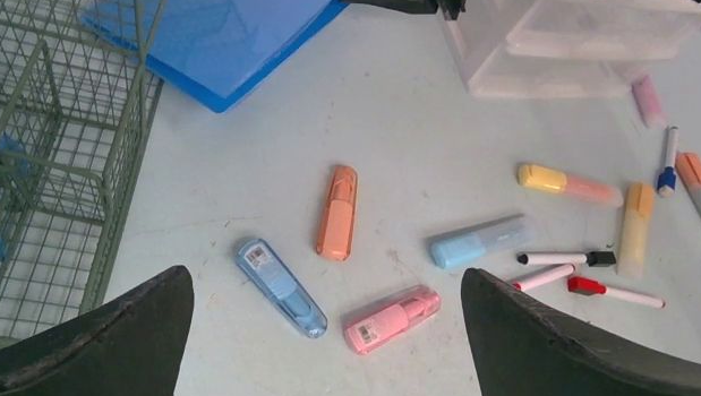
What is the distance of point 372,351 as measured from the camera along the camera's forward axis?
0.36m

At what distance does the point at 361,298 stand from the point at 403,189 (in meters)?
0.11

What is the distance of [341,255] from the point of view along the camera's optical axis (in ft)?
1.23

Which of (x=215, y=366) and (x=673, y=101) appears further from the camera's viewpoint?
(x=673, y=101)

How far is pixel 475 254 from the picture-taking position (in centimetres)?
41.2

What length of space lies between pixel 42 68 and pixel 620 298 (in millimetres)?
537

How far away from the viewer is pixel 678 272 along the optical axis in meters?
0.51

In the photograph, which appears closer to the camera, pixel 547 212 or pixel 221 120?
pixel 221 120

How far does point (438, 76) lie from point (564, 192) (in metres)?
0.17

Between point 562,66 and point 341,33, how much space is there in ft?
0.81

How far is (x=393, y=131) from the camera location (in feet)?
1.52

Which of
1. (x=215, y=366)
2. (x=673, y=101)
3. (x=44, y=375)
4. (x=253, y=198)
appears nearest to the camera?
(x=44, y=375)

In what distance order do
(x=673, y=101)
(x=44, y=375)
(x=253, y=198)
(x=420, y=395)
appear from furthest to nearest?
(x=673, y=101), (x=253, y=198), (x=420, y=395), (x=44, y=375)

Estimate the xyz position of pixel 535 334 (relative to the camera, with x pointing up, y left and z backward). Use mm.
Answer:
(-27, -37, -97)

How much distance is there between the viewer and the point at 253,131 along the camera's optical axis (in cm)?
41.3

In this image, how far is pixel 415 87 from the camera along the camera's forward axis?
0.50 m

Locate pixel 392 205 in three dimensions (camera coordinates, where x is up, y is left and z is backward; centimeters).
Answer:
(-0.7, -3.6, -42.6)

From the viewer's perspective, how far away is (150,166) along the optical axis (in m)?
0.37

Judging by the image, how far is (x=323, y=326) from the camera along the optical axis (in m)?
0.35

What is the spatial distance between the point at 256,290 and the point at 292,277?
2.8 centimetres

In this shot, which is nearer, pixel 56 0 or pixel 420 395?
pixel 420 395

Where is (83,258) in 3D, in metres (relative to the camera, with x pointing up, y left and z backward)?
(-0.042, 0.184, -0.323)

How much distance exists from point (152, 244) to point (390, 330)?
0.18 metres
